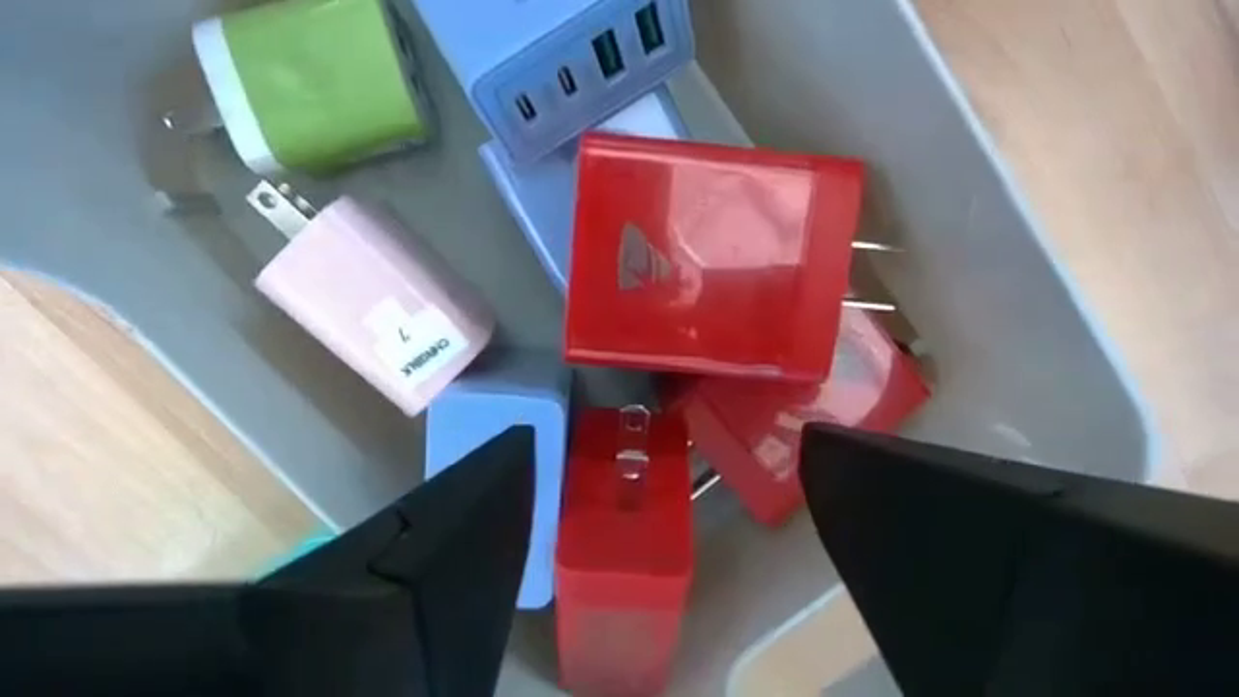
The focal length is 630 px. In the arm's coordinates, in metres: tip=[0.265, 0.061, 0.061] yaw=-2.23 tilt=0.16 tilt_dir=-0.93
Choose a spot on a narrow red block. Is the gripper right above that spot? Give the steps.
Narrow red block: at (620, 552)
Spot straight below the gripper: (645, 367)
Offset right in the image ≈ -0.009 m
Offset up in the image ≈ -0.025 m
Image right, in the arm's axes = (cos(yaw), sin(yaw)) = (cos(-2.23), sin(-2.23)) = (-0.612, -0.790)
Image up, in the arm's axes = (-sin(yaw), cos(yaw)) = (0.790, -0.612)
Move = offset right × image right + offset up × image up = -0.009 × (-0.612, -0.790) + (-0.025) × (0.790, -0.612) = (-0.014, 0.022) m
Target = tip + move = (0.265, 0.061) + (-0.014, 0.022) = (0.251, 0.083) m
Distance to move = √((-0.014)² + 0.022²) = 0.026 m
Lined up (within 0.02 m)? 0.026 ≥ 0.02, so no
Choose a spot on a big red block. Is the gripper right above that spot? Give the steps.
Big red block: at (715, 262)
Spot straight below the gripper: (645, 367)
Offset right in the image ≈ 0.009 m
Offset up in the image ≈ 0.032 m
Image right, in the arm's axes = (cos(yaw), sin(yaw)) = (cos(-2.23), sin(-2.23)) = (-0.612, -0.790)
Image up, in the arm's axes = (-sin(yaw), cos(yaw)) = (0.790, -0.612)
Move = offset right × image right + offset up × image up = 0.009 × (-0.612, -0.790) + 0.032 × (0.790, -0.612) = (0.020, -0.027) m
Target = tip + move = (0.265, 0.061) + (0.020, -0.027) = (0.285, 0.034) m
Distance to move = √(0.020² + (-0.027)²) = 0.034 m
Lined up (within 0.02 m)? 0.034 ≥ 0.02, so no
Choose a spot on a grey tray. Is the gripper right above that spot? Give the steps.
Grey tray: at (1007, 291)
Spot straight below the gripper: (645, 367)
Offset right in the image ≈ 0.066 m
Offset up in the image ≈ 0.027 m
Image right, in the arm's axes = (cos(yaw), sin(yaw)) = (cos(-2.23), sin(-2.23)) = (-0.612, -0.790)
Image up, in the arm's axes = (-sin(yaw), cos(yaw)) = (0.790, -0.612)
Move = offset right × image right + offset up × image up = 0.066 × (-0.612, -0.790) + 0.027 × (0.790, -0.612) = (-0.019, -0.069) m
Target = tip + move = (0.265, 0.061) + (-0.019, -0.069) = (0.246, -0.008) m
Distance to move = √((-0.019)² + (-0.069)²) = 0.072 m
Lined up (within 0.02 m)? 0.072 ≥ 0.02, so no
